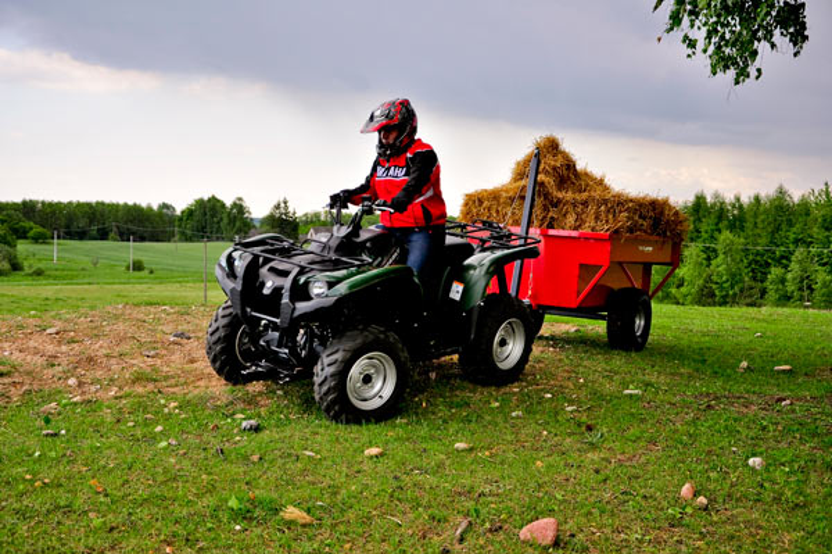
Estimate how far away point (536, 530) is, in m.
3.88
